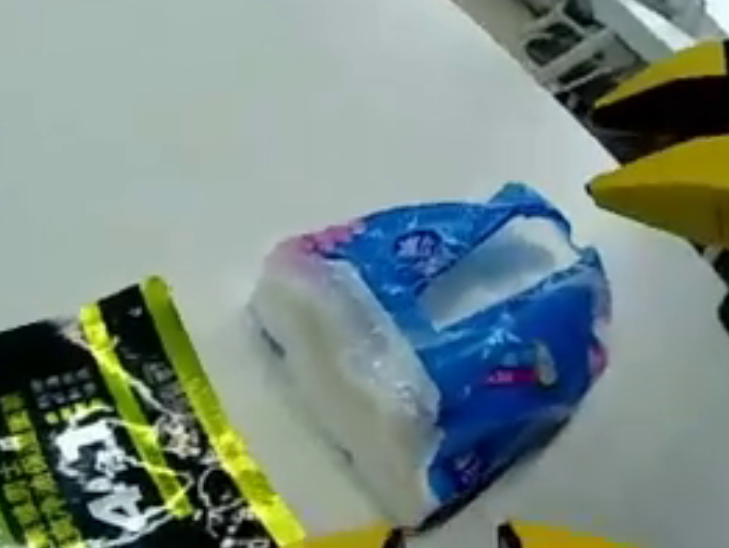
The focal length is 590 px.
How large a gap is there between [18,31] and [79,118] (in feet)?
0.241

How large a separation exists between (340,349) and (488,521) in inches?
3.40

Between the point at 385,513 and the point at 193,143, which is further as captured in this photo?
the point at 193,143

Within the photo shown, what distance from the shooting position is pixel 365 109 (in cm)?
34.1

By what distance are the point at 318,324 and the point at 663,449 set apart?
20.1 cm

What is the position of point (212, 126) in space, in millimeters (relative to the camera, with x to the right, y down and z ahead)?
(-72, -68, 264)

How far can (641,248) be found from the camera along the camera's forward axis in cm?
40.5

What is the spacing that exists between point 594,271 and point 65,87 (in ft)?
0.803

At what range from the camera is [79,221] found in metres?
0.197

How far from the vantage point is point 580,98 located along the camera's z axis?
2.044 metres

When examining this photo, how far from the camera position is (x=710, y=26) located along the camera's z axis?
3.542m

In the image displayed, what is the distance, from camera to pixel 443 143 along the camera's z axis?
359 mm

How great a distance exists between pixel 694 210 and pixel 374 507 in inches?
5.24

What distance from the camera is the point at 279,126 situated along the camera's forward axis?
0.289 metres

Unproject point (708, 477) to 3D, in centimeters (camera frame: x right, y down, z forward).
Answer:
(18.3, 11.3, 26.7)

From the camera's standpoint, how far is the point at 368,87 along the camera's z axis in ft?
1.181

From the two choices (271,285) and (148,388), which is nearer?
(148,388)

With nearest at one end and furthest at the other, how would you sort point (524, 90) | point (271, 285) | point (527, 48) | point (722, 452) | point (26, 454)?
1. point (26, 454)
2. point (271, 285)
3. point (722, 452)
4. point (524, 90)
5. point (527, 48)

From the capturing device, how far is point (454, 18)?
54.7 centimetres

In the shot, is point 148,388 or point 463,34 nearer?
point 148,388

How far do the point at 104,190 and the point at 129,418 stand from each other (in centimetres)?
9.4

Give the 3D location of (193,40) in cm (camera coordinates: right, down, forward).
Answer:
(-9.9, -12.8, 30.2)

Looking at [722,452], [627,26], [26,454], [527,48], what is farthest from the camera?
[527,48]
